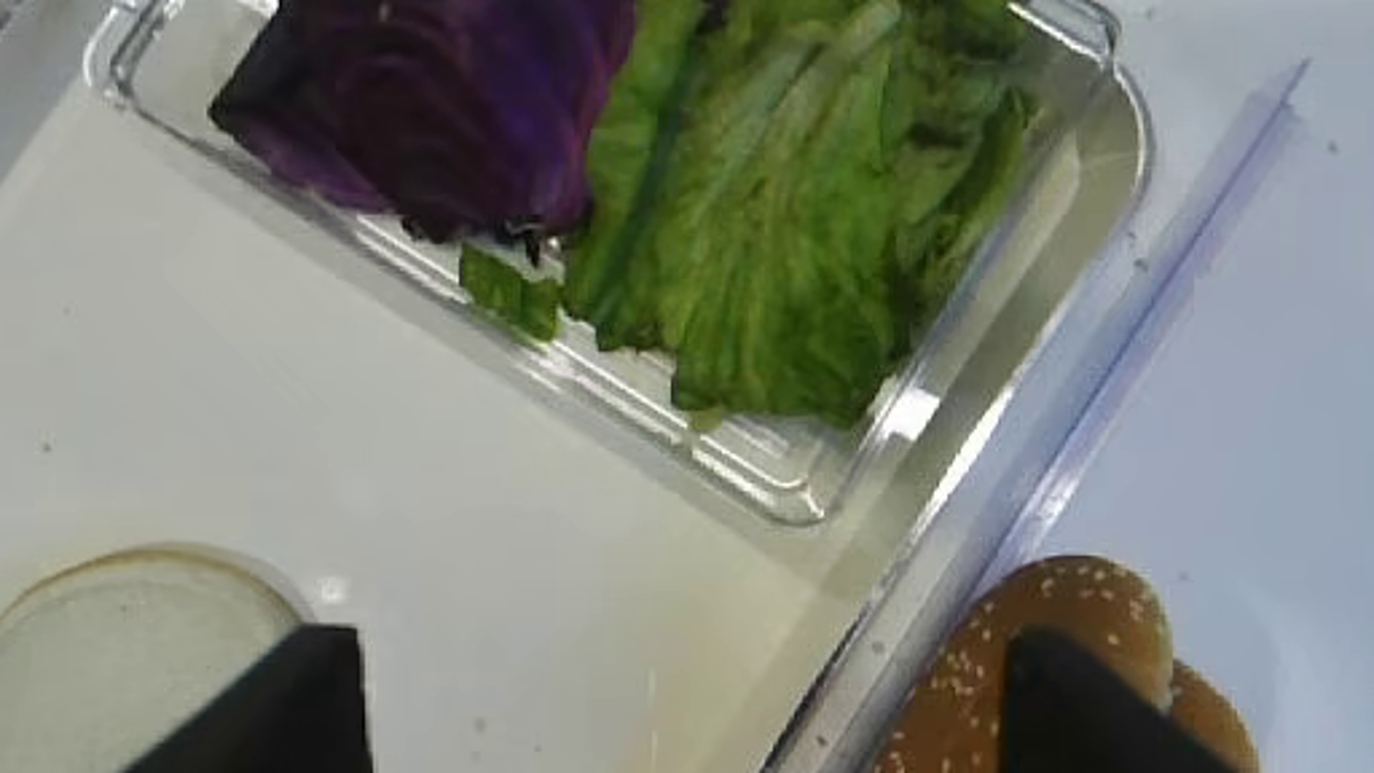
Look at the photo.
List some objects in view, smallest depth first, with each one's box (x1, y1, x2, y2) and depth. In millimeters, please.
1. green lettuce leaf: [902, 89, 1033, 330]; 300 mm
2. green lettuce leaf: [459, 244, 561, 341]; 332 mm

